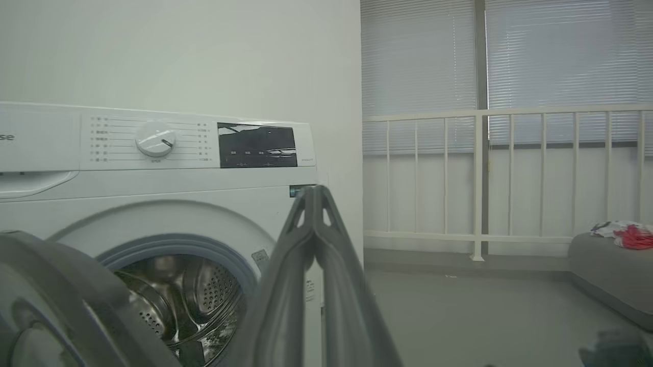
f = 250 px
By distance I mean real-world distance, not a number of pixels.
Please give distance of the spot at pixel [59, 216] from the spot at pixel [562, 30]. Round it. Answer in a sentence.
A straight line from the spot at pixel [59, 216] to the spot at pixel [562, 30] would be 79 inches long.

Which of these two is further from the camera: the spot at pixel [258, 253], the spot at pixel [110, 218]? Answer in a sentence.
Between the spot at pixel [110, 218] and the spot at pixel [258, 253], the one that lies farther from the camera is the spot at pixel [258, 253].

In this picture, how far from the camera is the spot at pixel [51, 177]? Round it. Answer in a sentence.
In camera coordinates, the spot at pixel [51, 177] has a depth of 13 inches.

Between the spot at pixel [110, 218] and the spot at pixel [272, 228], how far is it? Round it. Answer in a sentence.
Between the spot at pixel [272, 228] and the spot at pixel [110, 218], the distance is 10 inches.

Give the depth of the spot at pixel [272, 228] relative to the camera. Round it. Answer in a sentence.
The distance between the lens and the spot at pixel [272, 228] is 19 inches.

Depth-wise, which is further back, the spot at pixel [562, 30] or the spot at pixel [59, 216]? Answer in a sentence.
For the spot at pixel [562, 30] versus the spot at pixel [59, 216], the deeper object is the spot at pixel [562, 30].

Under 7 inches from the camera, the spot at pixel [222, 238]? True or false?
False

